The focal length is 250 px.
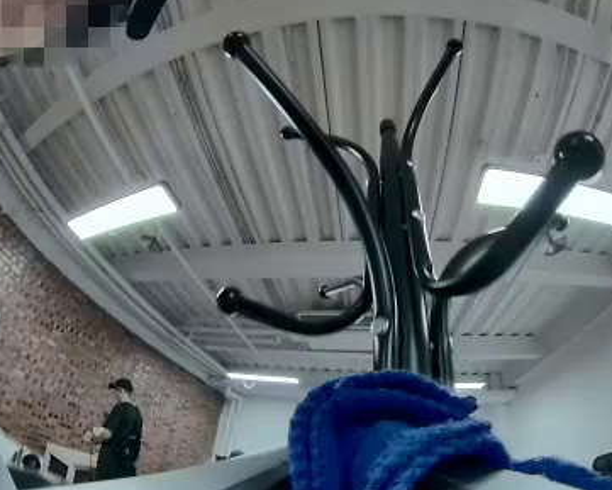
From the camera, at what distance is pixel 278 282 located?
286.4 cm

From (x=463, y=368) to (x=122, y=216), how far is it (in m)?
5.05

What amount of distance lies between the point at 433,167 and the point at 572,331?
9.368ft

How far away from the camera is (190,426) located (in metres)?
3.60

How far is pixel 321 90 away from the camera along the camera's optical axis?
5.081 feet

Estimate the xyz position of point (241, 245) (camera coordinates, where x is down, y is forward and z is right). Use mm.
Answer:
(-10, 2557, -631)

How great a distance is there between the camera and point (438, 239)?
209.2cm

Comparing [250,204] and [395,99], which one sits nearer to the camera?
[395,99]

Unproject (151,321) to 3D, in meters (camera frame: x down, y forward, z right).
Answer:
(0.859, 2.965, -1.978)

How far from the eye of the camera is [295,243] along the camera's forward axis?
2401 millimetres

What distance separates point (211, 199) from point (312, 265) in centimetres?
105.5

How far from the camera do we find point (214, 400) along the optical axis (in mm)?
4375

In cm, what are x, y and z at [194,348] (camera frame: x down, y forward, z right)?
(142.7, 345.4, -168.6)

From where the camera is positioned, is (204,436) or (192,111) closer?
(192,111)

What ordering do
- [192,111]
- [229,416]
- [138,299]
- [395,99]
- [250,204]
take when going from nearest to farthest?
1. [395,99]
2. [192,111]
3. [250,204]
4. [138,299]
5. [229,416]

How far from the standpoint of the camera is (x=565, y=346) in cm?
210.3

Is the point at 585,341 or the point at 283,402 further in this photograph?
the point at 283,402

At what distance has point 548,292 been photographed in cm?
217.2

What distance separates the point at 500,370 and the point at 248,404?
498.6 centimetres

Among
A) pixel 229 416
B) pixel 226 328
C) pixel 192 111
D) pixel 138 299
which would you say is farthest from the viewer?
pixel 229 416

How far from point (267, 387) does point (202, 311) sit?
2141 mm

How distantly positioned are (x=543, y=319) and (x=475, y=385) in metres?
1.40

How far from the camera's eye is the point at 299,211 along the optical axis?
86.95 inches
